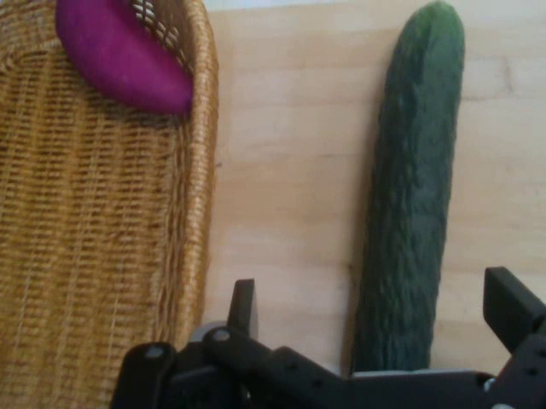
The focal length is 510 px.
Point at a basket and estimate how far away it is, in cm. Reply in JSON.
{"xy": [86, 256], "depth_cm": 29.8}
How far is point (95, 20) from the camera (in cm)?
29.6
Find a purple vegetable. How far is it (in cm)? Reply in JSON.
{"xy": [120, 54], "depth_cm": 29.1}
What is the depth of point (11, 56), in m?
0.346
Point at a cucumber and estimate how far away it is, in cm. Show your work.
Pixel: (418, 169)
Endpoints: (371, 183), (450, 192)
Apparent size = √((450 - 371)² + (192 - 183)²) = 80 px
Physical size ≈ 3.7 cm
Distance from the camera = focal length × physical size / apparent size = 510 × 3.7 / 80 = 23.6 cm
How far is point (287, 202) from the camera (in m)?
0.289
